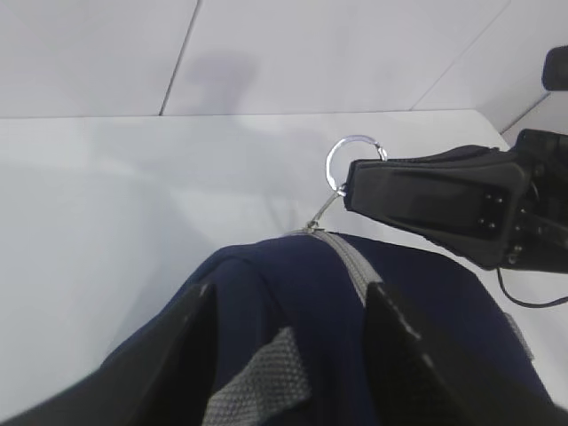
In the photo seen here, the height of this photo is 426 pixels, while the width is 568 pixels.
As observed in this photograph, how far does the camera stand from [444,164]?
7.91 inches

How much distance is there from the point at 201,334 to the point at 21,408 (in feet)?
0.716

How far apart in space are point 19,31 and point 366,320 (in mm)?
308

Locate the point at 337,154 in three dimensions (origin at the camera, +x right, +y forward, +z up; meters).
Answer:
(0.063, 0.514, 0.052)

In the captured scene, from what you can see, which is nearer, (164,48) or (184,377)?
(184,377)

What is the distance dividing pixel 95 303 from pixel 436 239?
22.9cm

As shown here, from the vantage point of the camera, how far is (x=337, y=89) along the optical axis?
0.522 meters

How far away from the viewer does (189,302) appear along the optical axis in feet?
0.332

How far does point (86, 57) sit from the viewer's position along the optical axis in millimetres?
338

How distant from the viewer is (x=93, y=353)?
0.284 metres

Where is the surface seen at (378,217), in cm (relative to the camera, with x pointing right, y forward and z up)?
(4.4, 20.4, -0.9)

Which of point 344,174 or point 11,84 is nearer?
point 11,84

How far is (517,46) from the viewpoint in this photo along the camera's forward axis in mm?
619

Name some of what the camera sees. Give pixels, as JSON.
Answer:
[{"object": "grey handle", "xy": [258, 382]}]

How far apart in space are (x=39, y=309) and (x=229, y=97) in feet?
0.863

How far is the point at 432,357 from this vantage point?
0.081 metres

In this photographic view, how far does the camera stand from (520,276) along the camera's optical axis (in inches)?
21.04

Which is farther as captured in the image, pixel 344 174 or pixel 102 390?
pixel 344 174
